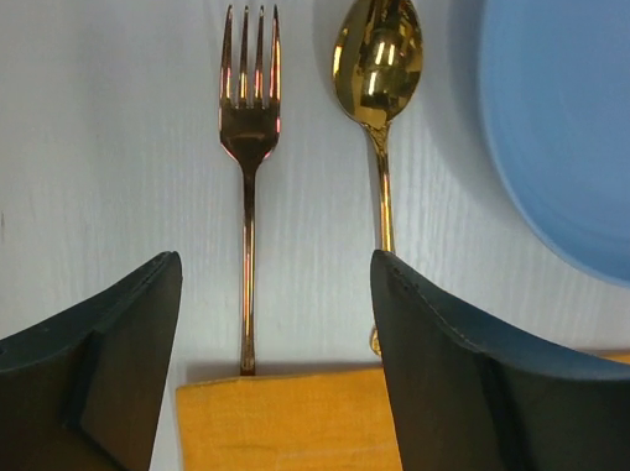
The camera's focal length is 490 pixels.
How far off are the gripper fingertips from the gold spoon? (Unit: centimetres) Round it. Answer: I estimate 8 centimeters.
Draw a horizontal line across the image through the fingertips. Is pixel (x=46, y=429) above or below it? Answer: In the image, pixel (x=46, y=429) is below the fingertips.
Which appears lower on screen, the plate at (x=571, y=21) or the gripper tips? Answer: The gripper tips are lower in the photo.
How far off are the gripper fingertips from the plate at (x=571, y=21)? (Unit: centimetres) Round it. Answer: I estimate 15 centimeters.
